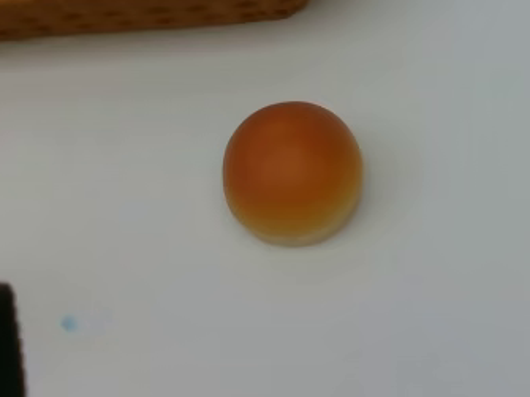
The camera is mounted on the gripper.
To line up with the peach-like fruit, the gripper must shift left.
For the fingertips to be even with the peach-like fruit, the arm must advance 0.27m.
